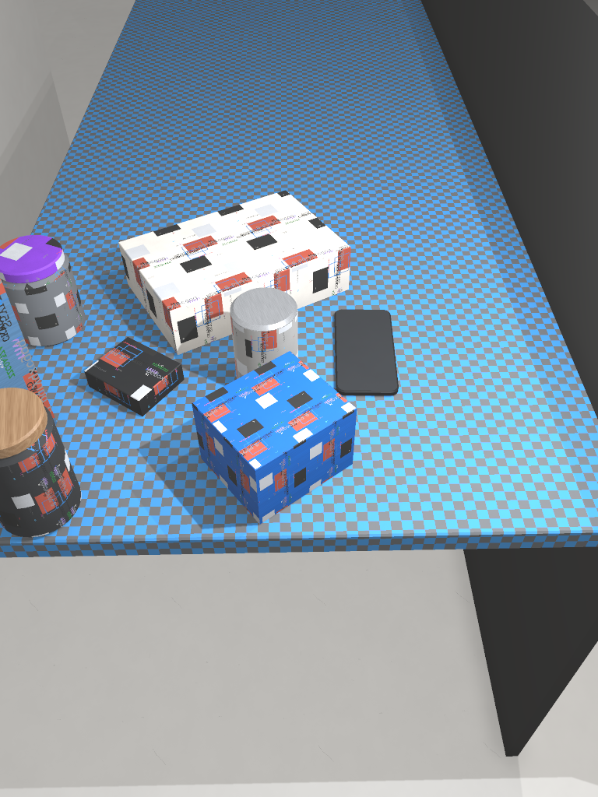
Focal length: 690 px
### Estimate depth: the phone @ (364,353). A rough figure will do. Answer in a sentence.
The phone @ (364,353) has a depth from the camera of 0.85 m.

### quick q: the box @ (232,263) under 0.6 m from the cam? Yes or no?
No

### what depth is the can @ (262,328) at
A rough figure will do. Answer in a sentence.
From where the picture was taken, the can @ (262,328) is about 0.73 m away.

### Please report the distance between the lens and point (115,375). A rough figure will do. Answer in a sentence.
From the lens, point (115,375) is about 0.80 m away.

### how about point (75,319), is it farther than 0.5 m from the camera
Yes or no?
Yes

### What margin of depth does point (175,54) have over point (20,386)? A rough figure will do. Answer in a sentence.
From the viewpoint, point (175,54) is farther than point (20,386) by approximately 0.82 m.

